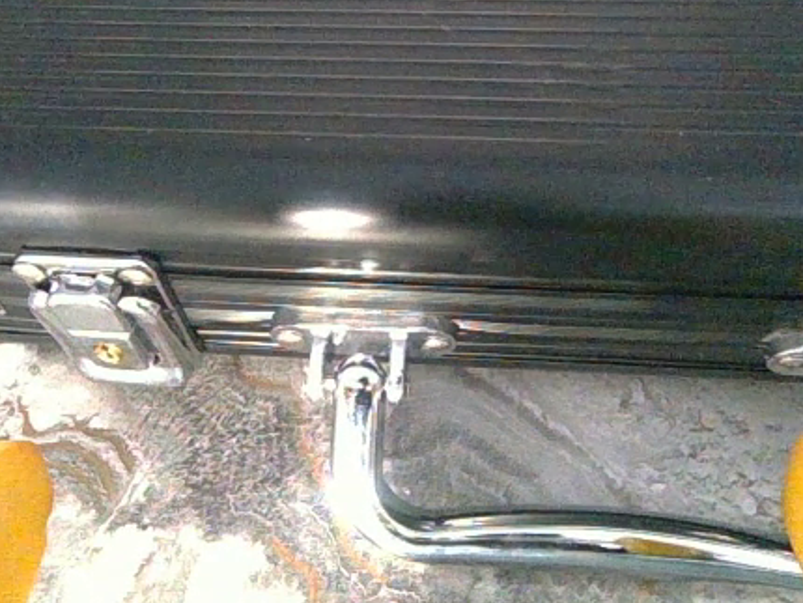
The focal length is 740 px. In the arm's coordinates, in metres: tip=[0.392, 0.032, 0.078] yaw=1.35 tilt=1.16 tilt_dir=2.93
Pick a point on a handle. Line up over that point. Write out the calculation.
Handle: at (542, 531)
Spot straight below the gripper: (421, 598)
Gap right in the image ~ 0.024 m
Gap up in the image ~ 0.009 m
Image right, in the arm's axes = (cos(yaw), sin(yaw)) = (cos(1.35), sin(1.35)) = (0.219, 0.976)
Image up, in the arm's axes = (-sin(yaw), cos(yaw)) = (-0.976, 0.219)
Move = gap right * image right + gap up * image up = 0.024 * (0.219, 0.976) + 0.009 * (-0.976, 0.219) = (-0.004, 0.025) m
New position = tip + move = (0.392, 0.032) + (-0.004, 0.025) = (0.388, 0.057) m
Distance to move = sqrt((-0.004)**2 + 0.025**2) = 0.025 m
Lined up to begin with (within 0.02 m)? 0.025 >= 0.02, so no
